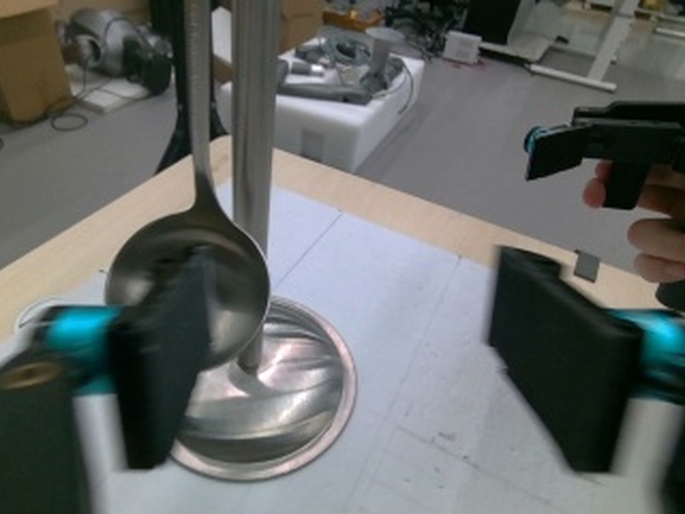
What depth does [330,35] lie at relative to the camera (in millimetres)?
2480

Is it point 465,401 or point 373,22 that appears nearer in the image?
point 465,401

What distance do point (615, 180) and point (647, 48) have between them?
12.463 ft

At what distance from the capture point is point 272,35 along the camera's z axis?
0.169 meters

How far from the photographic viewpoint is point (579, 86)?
309.1cm

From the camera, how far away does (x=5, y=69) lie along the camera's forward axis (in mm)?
1659

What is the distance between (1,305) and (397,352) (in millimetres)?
314

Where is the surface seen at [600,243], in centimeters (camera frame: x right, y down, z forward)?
(91.8, -5.0, 173.0)

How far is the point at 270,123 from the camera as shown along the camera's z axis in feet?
0.630

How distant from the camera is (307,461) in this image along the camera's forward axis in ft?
0.905

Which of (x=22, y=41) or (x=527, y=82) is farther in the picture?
(x=527, y=82)

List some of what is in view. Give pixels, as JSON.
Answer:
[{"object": "ladle", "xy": [232, 279]}]

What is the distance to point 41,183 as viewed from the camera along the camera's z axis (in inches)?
60.04

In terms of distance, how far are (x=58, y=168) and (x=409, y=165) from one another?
1377 mm

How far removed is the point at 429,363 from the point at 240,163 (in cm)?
22.1

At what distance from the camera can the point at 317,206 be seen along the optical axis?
0.486 m

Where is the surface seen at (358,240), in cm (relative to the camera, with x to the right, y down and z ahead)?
(1.5, -1.6, 45.2)

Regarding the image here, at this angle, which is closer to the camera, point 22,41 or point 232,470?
point 232,470
